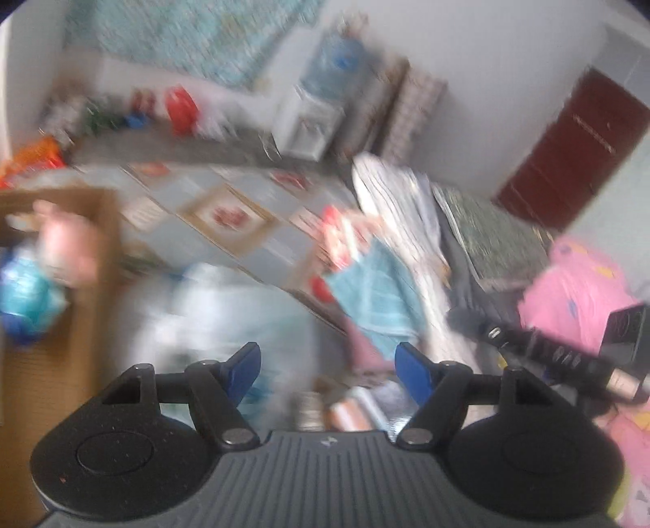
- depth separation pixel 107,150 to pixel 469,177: 1.22 m.
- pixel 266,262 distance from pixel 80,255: 0.27 m.
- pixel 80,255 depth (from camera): 0.23 m.
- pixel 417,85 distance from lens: 1.46 m.
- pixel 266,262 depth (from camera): 0.46 m.
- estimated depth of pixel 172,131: 1.39 m.
